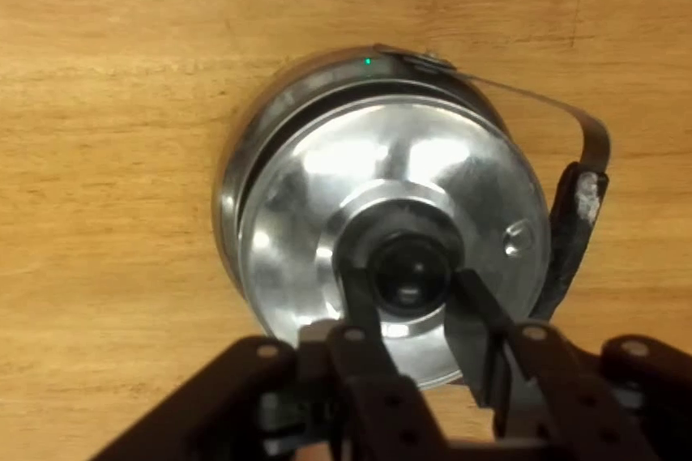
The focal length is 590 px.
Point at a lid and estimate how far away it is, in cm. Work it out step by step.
Position in the image: (399, 165)
Edges: (239, 230), (542, 195)
Apparent span = √((542 - 239)² + (230 - 195)²) = 305 px
True span ≈ 9.1 cm
Distance = focal length × true span / apparent span = 590 × 9.1 / 305 = 17.6 cm
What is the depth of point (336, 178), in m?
0.171
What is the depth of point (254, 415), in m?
0.109
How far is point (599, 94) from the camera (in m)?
0.262
